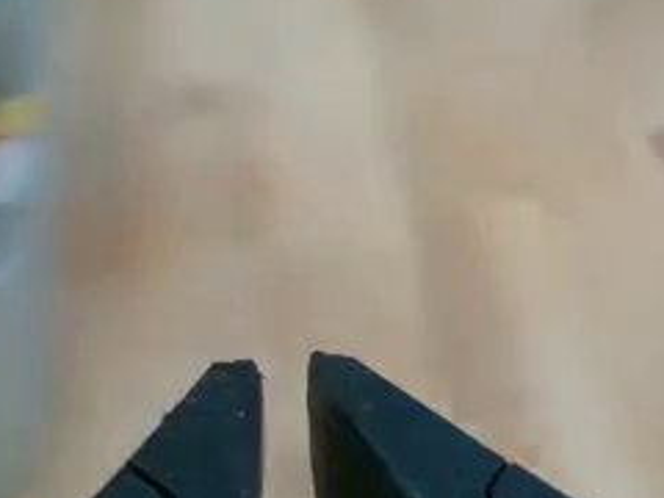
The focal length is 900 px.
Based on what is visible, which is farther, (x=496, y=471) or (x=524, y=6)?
(x=524, y=6)

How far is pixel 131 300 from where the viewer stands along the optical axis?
273mm

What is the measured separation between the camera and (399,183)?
31.4 centimetres

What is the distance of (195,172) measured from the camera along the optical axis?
12.43 inches

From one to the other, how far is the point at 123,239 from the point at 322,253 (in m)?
0.07

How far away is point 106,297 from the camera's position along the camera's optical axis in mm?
273

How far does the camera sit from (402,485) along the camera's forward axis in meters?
0.07

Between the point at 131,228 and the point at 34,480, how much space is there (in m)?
0.10

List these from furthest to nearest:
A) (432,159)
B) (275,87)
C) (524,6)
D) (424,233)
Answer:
1. (524,6)
2. (275,87)
3. (432,159)
4. (424,233)

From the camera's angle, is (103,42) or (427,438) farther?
(103,42)

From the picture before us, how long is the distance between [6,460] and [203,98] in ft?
0.57

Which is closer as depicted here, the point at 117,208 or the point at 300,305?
the point at 300,305

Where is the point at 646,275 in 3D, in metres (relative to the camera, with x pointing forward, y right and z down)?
(0.290, 0.093, 0.008)

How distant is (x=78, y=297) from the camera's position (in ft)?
0.90

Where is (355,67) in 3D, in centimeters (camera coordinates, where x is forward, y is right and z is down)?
(36.3, 0.8, -7.3)

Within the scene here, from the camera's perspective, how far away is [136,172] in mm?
315

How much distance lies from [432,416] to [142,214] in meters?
0.23

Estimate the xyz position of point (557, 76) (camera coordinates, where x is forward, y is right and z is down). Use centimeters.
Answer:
(36.1, 8.5, -6.7)

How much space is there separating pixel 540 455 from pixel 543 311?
50mm

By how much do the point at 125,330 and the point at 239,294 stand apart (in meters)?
0.04

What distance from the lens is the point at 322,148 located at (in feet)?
1.07

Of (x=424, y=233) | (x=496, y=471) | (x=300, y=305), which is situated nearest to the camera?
(x=496, y=471)

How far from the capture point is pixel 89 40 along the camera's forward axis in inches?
14.67
